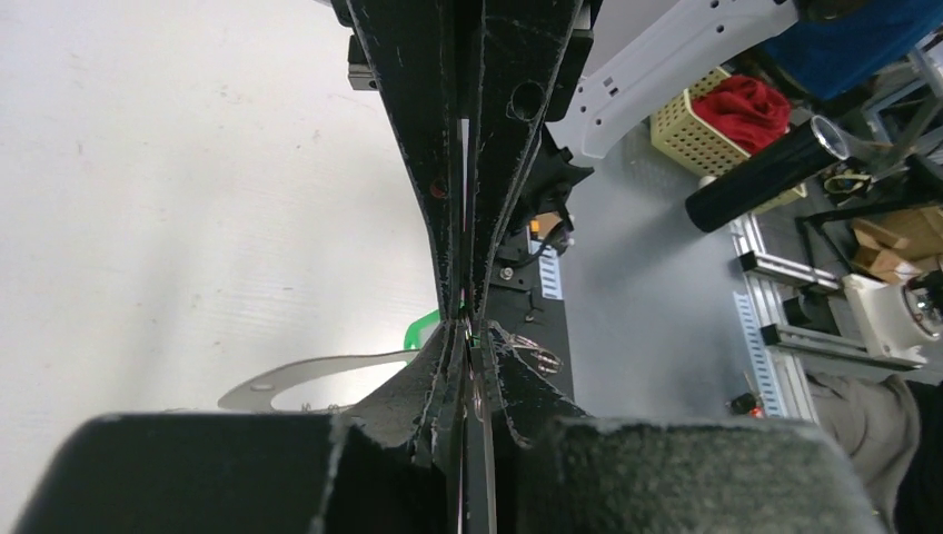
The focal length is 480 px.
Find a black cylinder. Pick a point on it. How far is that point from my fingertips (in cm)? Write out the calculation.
Where the fingertips would meet: pixel (473, 330), depth ≈ 14.9 cm
Black cylinder: pixel (810, 147), depth ≈ 62.0 cm
Forward = object depth - fingertip depth = 62.0 - 14.9 = 47.1 cm
Right of the fingertips ≈ 43.2 cm
Down from the fingertips ≈ -17.8 cm
Straight-line distance = √(forward² + right² + down²) = √(47.1² + 43.2² + (-17.8)²) = 66.3 cm
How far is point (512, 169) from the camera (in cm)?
13.1
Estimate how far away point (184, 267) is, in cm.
39.3
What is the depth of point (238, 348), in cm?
38.7
